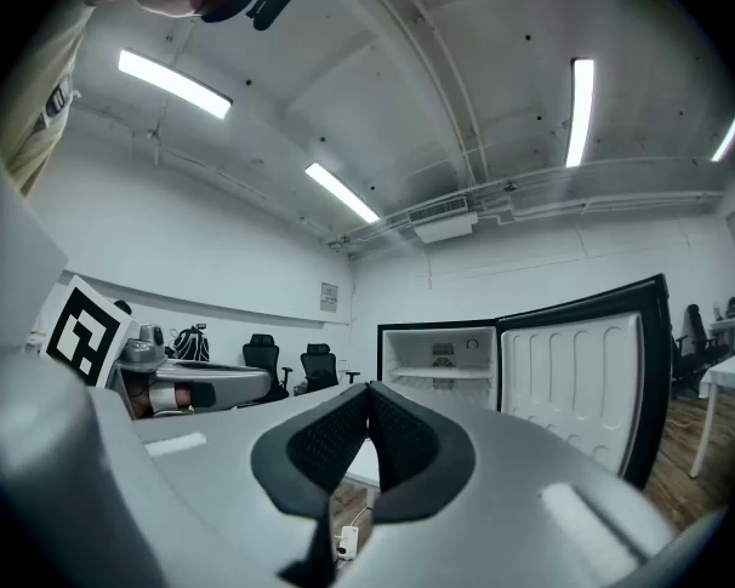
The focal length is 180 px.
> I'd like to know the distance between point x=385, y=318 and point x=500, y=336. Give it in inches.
128.1 inches
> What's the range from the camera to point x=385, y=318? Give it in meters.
3.671 meters
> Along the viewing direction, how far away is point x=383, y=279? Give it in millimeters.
3834 millimeters
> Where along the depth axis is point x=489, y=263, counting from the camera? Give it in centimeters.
263.4 centimeters
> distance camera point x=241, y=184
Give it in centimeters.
209.2 centimeters
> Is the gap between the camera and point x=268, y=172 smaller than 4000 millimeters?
yes
